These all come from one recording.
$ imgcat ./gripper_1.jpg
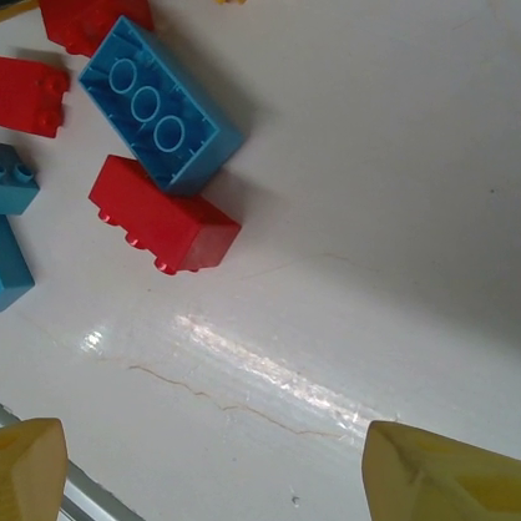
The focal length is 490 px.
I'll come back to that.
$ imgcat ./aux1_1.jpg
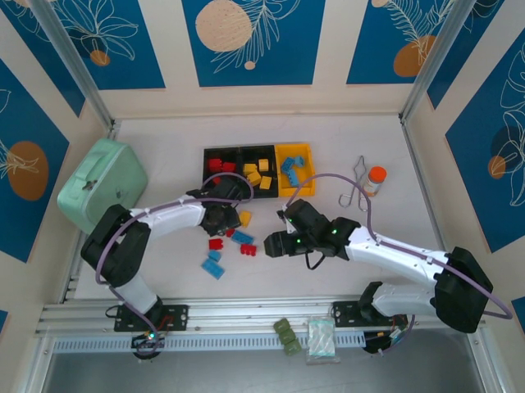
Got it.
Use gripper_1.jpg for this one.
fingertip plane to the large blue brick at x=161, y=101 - 11.7 cm
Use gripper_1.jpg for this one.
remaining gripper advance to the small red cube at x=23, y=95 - 16.4 cm
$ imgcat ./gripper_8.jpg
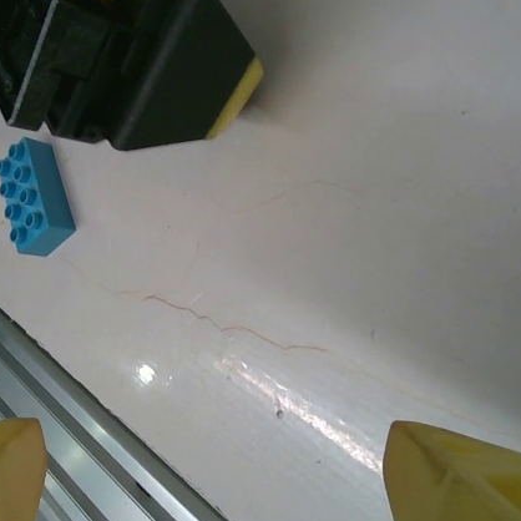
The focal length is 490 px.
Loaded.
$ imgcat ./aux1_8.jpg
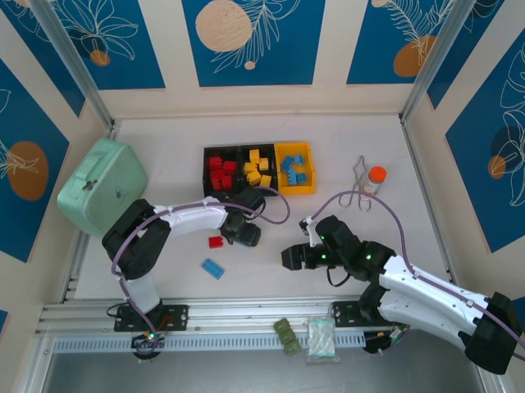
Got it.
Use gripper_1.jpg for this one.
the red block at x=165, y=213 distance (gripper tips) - 9.2 cm
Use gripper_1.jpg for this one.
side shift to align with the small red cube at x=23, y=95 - 8.7 cm left
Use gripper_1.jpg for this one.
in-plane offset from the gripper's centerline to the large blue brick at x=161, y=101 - 2.0 cm left, 4.7 cm up
